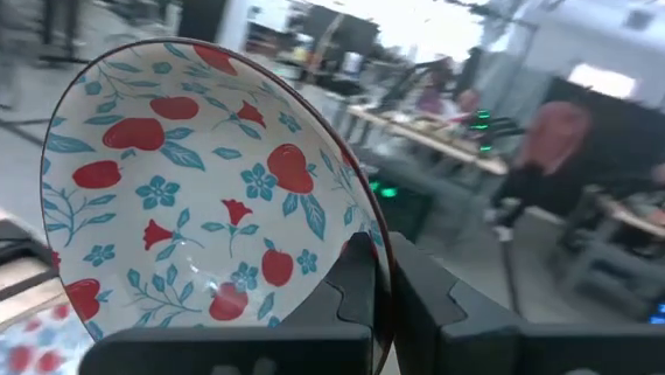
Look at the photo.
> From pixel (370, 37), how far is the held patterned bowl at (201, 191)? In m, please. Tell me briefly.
I'd say 3.11 m.
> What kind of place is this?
It looks like a large indoor workspace with long tables and equipment.
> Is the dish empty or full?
Empty
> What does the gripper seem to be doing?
It seems to be holding up a bowl decorated with fruit and flowers, perhaps to move it.
